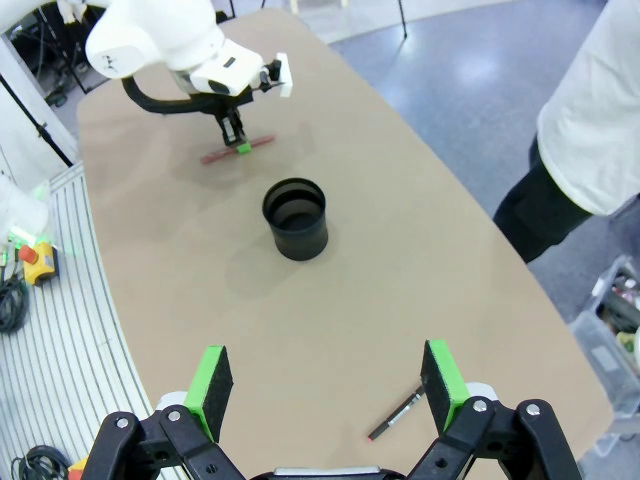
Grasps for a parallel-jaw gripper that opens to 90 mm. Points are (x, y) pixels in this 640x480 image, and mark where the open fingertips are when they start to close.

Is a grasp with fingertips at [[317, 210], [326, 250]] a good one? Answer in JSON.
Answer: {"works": true}

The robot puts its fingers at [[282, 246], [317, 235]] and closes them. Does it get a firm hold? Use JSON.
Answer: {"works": false, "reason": "finger_hits_object"}

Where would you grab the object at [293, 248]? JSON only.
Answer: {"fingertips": [[268, 243], [332, 228]]}

